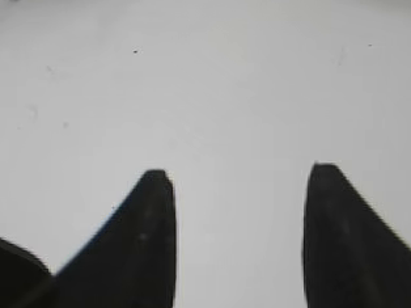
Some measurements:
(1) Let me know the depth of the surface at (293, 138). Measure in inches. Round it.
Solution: 16 inches
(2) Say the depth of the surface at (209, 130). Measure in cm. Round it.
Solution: 40 centimetres
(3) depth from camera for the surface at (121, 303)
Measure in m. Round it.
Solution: 0.08 metres
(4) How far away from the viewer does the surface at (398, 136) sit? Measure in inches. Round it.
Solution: 16 inches
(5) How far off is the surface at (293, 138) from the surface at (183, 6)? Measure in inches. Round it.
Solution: 5 inches
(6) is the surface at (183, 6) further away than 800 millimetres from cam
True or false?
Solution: false
